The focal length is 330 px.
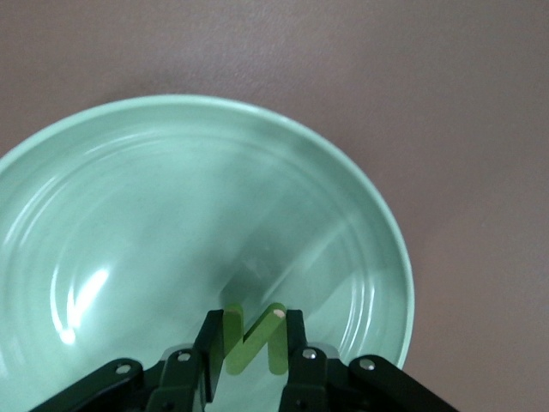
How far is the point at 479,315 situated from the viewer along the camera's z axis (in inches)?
7.28

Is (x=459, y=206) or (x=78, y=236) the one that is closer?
(x=78, y=236)

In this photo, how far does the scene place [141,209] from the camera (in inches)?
5.71

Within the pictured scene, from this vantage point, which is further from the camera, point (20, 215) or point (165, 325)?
point (165, 325)

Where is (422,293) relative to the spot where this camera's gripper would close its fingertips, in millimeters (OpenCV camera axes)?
(89, -13, 14)

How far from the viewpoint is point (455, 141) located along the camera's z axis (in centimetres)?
16.0

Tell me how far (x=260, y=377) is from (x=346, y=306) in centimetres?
5.9

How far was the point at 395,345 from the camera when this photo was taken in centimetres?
15.6

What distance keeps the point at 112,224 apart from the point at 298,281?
0.291 feet

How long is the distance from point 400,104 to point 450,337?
0.133 m

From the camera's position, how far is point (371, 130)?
0.505ft

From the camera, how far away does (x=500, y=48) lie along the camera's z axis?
0.151 metres

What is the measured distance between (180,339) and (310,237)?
0.081 m

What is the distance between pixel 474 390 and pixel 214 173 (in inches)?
7.86

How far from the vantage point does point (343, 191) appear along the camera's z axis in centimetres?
13.9

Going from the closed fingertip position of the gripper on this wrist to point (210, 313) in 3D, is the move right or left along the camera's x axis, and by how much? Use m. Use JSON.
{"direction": "left", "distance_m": 0.020}

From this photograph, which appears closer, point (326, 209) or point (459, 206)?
point (326, 209)

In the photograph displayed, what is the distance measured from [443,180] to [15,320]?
0.208 meters

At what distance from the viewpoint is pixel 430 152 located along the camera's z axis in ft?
0.523

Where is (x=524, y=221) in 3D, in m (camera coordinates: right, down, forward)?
(0.132, 0.008, 0.174)

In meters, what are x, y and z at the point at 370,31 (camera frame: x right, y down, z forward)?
(0.041, -0.077, 0.143)

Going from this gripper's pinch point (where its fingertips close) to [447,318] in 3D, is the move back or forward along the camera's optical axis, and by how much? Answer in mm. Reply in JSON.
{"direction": "forward", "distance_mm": 19}

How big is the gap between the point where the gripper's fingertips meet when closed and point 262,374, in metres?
0.028

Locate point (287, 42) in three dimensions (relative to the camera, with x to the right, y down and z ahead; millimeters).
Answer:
(5, -70, 141)

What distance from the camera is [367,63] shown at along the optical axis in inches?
5.77
